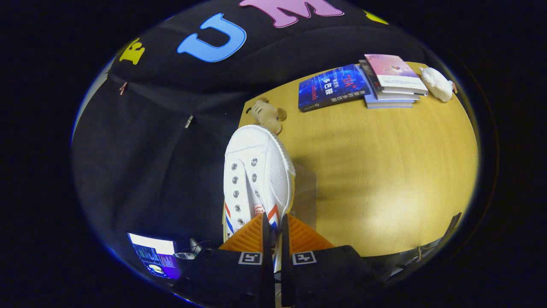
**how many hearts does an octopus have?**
three

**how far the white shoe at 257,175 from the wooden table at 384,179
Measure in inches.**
12.7 in.

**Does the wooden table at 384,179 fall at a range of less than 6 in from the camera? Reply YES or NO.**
NO.

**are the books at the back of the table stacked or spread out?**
most of them are stacked in a pile, with a blue one beside it.

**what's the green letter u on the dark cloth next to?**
the u is blue, and it's next to a pink m

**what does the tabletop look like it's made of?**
light-coloured wood

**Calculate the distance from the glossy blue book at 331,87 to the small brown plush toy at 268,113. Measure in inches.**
10.8 in.

